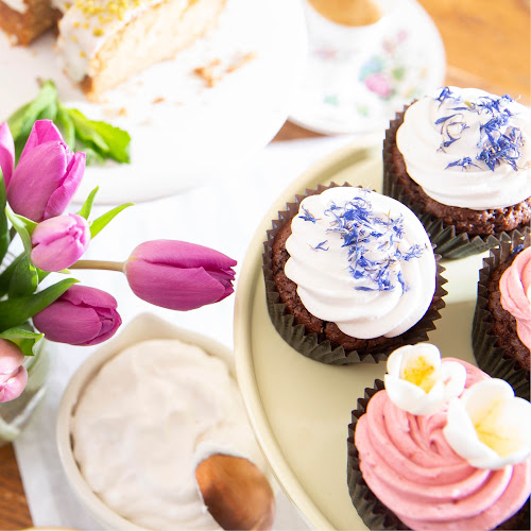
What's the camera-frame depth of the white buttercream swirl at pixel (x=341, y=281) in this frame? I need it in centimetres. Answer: 41.5 cm.
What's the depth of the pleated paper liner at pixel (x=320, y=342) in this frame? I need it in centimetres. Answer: 43.5 cm.
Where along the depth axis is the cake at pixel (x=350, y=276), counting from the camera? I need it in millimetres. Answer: 414 mm.
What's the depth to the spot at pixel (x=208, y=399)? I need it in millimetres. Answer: 527 mm.
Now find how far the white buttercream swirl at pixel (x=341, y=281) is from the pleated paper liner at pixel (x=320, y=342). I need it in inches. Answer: 1.3 in.
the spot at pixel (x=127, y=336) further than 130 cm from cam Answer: No.
